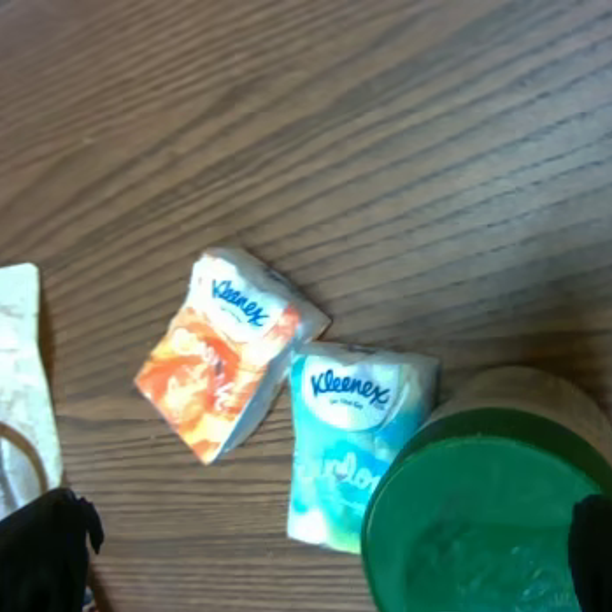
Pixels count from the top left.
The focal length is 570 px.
In image coordinates, the gripper lies on the following side of the orange pack at (216, 365): right.
Horizontal move in the image needed to bring the teal tissue pack at (365, 386) to the green lid: right.
In this shot, the vertical image direction of the orange pack at (216, 365) with respect to the green lid is up.
the orange pack at (216, 365) is the destination; in depth from the camera, the green lid goes farther
Vertical direction of the teal tissue pack at (365, 386) from the green lid in the frame: up
